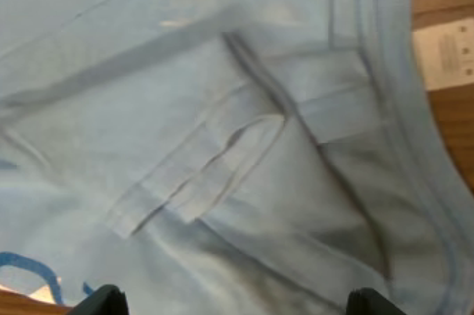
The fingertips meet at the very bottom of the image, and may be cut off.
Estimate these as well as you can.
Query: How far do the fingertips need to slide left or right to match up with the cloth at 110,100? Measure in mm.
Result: left 65 mm
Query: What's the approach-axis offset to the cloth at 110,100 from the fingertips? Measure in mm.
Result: about 150 mm
